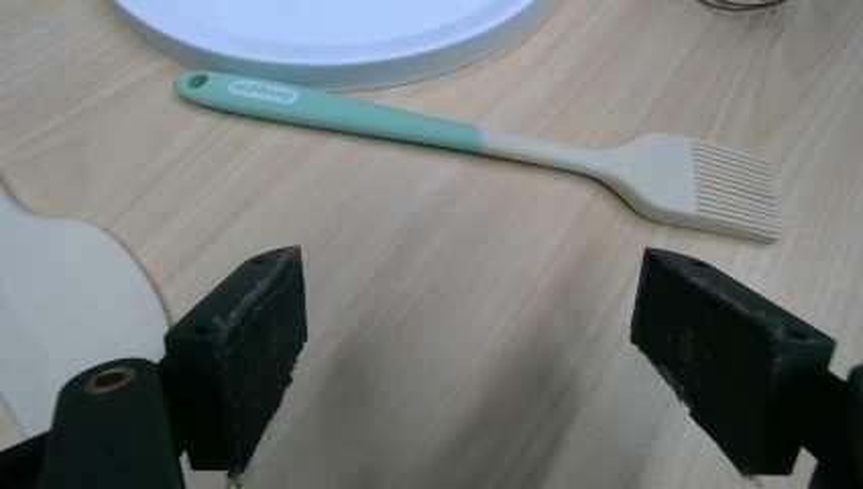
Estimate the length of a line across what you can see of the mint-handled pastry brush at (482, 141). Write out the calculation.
Real size: about 20.4 cm
Endpoints: (176, 80), (774, 200)
Apparent size = sqrt((774 - 176)^2 + (200 - 80)^2) = 610 px
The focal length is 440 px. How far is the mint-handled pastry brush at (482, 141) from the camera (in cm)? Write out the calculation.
Depth = focal length * real size / apparent size = 440 * 20.4 / 610 = 14.7 cm
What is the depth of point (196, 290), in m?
0.126
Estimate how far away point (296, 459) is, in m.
0.108
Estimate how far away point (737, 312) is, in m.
0.069
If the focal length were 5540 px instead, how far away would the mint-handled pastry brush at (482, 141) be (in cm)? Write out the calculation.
Depth = focal length * real size / apparent size = 5540 * 20.4 / 610 = 185.3 cm
